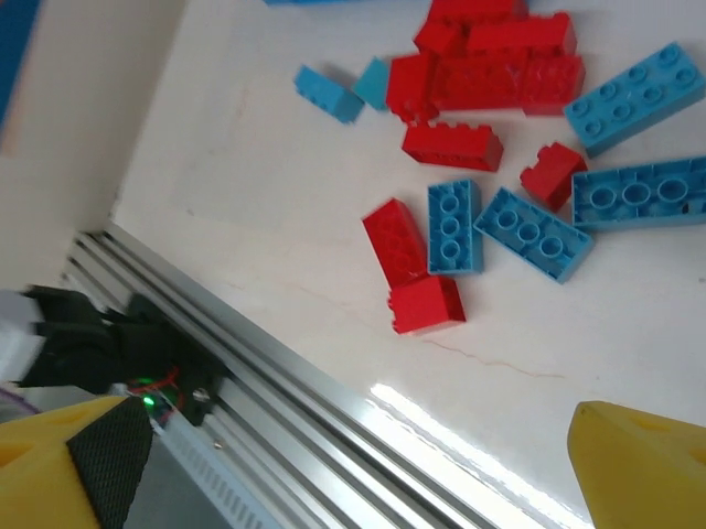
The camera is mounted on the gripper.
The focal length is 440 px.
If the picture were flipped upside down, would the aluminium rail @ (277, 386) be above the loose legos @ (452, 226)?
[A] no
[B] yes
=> [B] yes
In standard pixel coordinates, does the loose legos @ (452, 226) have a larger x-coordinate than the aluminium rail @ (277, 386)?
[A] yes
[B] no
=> [A] yes
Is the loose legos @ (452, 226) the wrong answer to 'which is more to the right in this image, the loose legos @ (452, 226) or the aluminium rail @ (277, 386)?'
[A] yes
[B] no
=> [B] no
